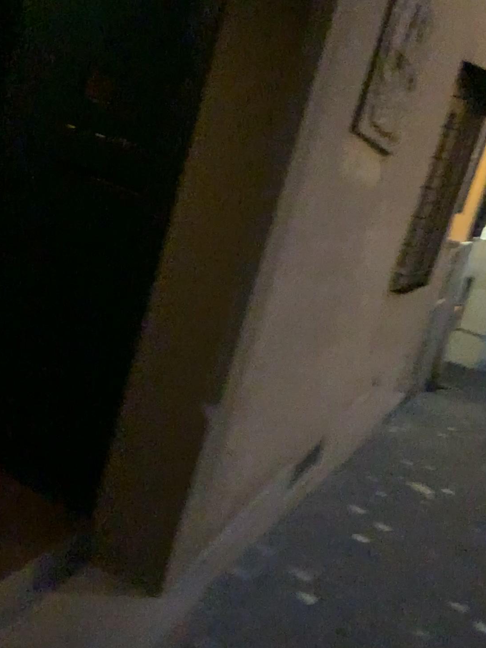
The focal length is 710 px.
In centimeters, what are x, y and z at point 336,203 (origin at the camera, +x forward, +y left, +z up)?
(289, -38, 49)

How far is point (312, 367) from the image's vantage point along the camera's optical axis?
146 inches

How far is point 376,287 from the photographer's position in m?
4.56

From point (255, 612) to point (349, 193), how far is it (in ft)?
5.67

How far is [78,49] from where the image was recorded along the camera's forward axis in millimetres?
2134

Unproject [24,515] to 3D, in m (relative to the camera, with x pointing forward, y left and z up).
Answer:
(2.25, 0.68, -0.60)

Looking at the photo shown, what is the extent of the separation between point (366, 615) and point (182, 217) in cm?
199

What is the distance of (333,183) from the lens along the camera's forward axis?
8.95 ft

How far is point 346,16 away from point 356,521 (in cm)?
307

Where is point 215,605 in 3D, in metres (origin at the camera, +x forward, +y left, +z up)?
(2.68, 0.10, -1.05)

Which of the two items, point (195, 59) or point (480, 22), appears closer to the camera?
point (195, 59)

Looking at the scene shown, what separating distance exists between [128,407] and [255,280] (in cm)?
56

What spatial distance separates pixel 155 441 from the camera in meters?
2.19

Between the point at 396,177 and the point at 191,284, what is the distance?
7.59 ft

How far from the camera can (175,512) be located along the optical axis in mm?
2270

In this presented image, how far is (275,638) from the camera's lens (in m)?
2.60

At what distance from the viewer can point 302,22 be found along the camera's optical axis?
1908 millimetres

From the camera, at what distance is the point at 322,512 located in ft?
14.0

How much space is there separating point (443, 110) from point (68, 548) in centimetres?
375
